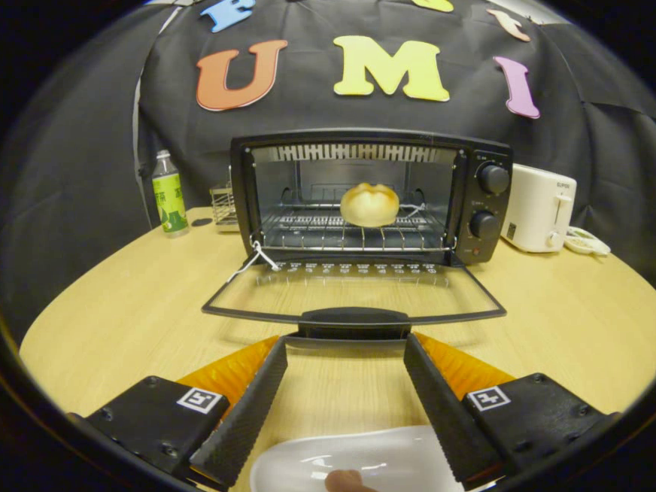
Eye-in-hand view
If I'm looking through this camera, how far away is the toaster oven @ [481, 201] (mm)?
It's about 242 mm away.

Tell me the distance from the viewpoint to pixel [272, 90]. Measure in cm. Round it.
It's roughly 56 cm from the lens.

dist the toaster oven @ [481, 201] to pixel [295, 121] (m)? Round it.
Around 0.55 m, point to point.

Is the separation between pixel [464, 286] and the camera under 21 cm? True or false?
False.

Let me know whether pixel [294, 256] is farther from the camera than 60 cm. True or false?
False.

